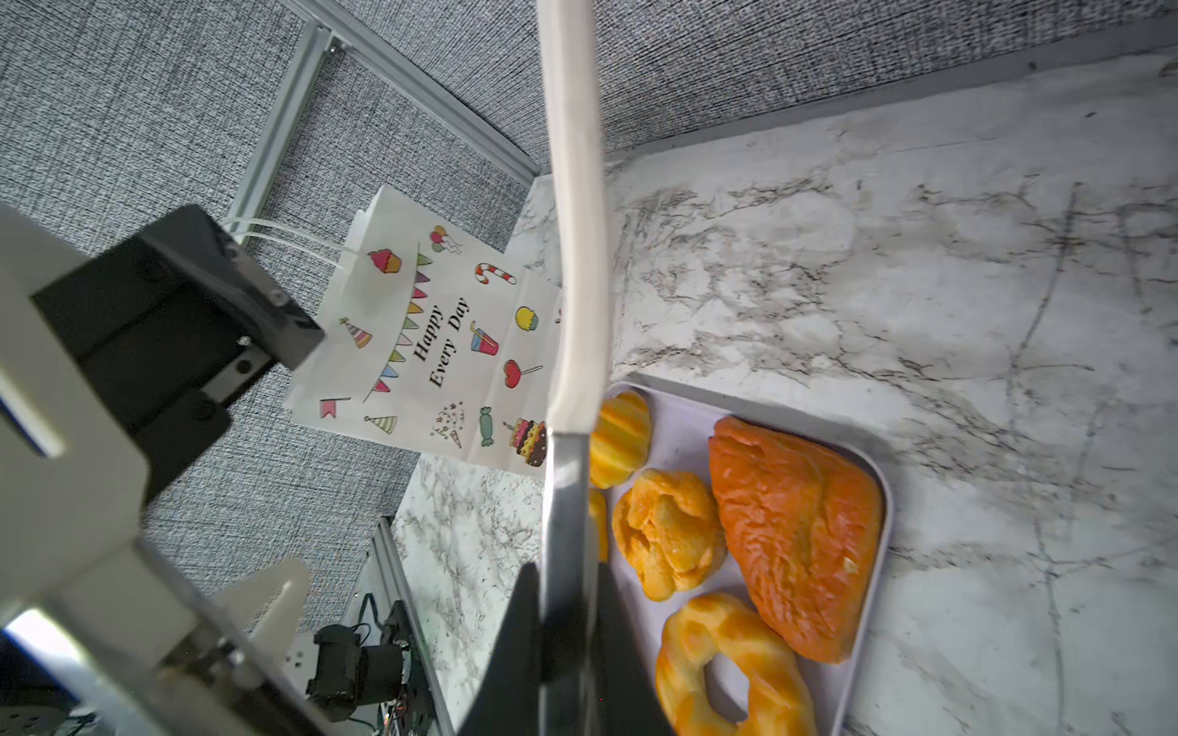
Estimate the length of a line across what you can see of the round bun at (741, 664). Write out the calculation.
Actual size ≈ 9.4 cm
Opposite edges: (656, 664), (796, 664)
Apparent size = 796 - 656 = 140 px
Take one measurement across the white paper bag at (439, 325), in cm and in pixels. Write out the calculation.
Actual size ≈ 20.7 cm
Opposite edges: (411, 449), (462, 231)
Apparent size = √((462 - 411)² + (449 - 231)²) = 224 px
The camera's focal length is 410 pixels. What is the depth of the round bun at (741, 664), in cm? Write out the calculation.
Depth = focal length × actual size / apparent size = 410 × 9.4 / 140 = 27.5 cm
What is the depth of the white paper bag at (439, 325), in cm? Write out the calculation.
Depth = focal length × actual size / apparent size = 410 × 20.7 / 224 = 37.9 cm
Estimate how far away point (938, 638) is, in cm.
21.6
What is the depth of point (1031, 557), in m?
0.201
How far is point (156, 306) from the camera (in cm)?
15.8
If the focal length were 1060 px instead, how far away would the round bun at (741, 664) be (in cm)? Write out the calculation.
Depth = focal length × actual size / apparent size = 1060 × 9.4 / 140 = 71.2 cm
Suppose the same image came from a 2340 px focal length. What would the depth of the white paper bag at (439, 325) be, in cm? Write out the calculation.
Depth = focal length × actual size / apparent size = 2340 × 20.7 / 224 = 216.2 cm
